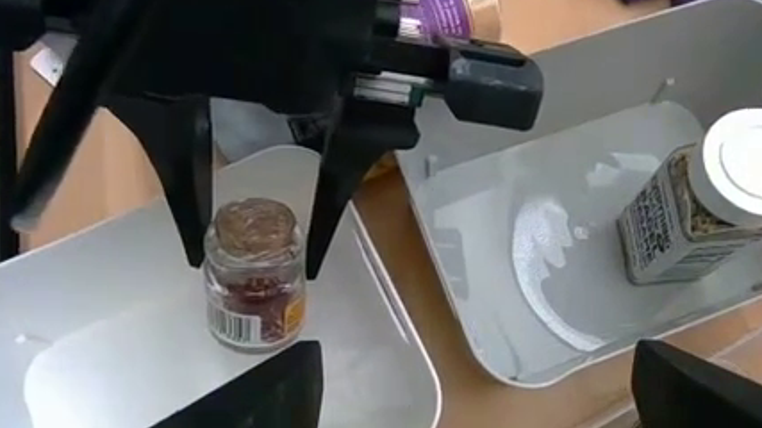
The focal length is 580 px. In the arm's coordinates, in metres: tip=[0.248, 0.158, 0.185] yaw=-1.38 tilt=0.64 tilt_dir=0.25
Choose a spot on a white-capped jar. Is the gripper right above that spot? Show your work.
White-capped jar: at (702, 198)
Spot straight below the gripper: (466, 408)
Error right in the image: about 0.093 m
Error up in the image: about 0.076 m
Image right, in the arm's axes = (cos(yaw), sin(yaw)) = (cos(-1.38), sin(-1.38)) = (0.190, -0.982)
Image up, in the arm's axes = (-sin(yaw), cos(yaw)) = (0.982, 0.190)
Move = error right * image right + error up * image up = 0.093 * (0.190, -0.982) + 0.076 * (0.982, 0.190) = (0.092, -0.077) m
Target = tip + move = (0.248, 0.158) + (0.092, -0.077) = (0.340, 0.081) m
Length of the move = sqrt(0.092^2 + (-0.077)^2) = 0.120 m
Lined up (within 0.02 m)? 0.120 >= 0.02, so no
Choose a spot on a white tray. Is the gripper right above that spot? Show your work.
White tray: at (75, 377)
Spot straight below the gripper: (466, 408)
Error right in the image: about -0.201 m
Error up in the image: about 0.014 m
Image right, in the arm's axes = (cos(yaw), sin(yaw)) = (cos(-1.38), sin(-1.38)) = (0.190, -0.982)
Image up, in the arm's axes = (-sin(yaw), cos(yaw)) = (0.982, 0.190)
Move = error right * image right + error up * image up = -0.201 * (0.190, -0.982) + 0.014 * (0.982, 0.190) = (-0.024, 0.200) m
Target = tip + move = (0.248, 0.158) + (-0.024, 0.200) = (0.224, 0.358) m
Length of the move = sqrt((-0.024)^2 + 0.200^2) = 0.201 m
Lined up (within 0.02 m)? 0.201 >= 0.02, so no
